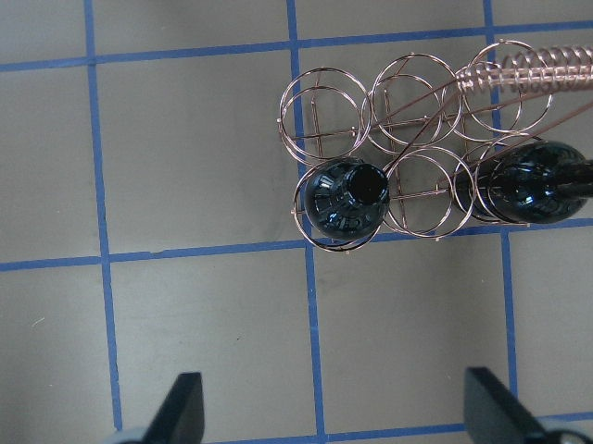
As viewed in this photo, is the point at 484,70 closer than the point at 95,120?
Yes

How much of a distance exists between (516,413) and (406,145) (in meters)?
0.43

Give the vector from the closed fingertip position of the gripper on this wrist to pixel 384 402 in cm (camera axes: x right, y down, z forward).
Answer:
(8.9, 16.4, 36.1)

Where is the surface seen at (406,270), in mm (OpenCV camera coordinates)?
(126, 62, 518)

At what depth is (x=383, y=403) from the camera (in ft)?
1.71

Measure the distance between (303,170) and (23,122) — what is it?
0.34 metres

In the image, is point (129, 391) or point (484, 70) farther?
point (129, 391)

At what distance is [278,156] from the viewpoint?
516 millimetres

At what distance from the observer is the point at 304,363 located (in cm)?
51.9

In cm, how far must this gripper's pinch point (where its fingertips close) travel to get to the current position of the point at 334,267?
35.9

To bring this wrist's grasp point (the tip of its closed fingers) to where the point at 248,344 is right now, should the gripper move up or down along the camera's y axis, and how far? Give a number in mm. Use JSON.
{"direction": "down", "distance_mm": 92}

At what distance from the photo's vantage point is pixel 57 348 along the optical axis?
0.52 m

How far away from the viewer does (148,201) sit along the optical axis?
51.5cm

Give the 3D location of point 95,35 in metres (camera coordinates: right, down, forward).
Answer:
(-0.247, -0.220, 0.510)

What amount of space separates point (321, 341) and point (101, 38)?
451 mm

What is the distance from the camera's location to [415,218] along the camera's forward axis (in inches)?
20.35

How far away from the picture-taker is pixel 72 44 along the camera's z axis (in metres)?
0.51

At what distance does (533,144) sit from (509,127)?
0.17m

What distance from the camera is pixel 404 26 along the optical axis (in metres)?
0.52

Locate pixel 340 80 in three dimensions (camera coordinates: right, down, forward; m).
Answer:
(0.046, -0.167, 0.515)

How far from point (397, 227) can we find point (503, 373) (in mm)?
222

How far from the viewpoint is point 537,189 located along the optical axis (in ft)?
1.13

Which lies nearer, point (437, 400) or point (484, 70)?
point (484, 70)

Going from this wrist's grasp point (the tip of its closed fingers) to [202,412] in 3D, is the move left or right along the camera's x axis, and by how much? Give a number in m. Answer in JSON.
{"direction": "left", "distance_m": 0.045}

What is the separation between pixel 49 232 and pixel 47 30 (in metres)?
0.24
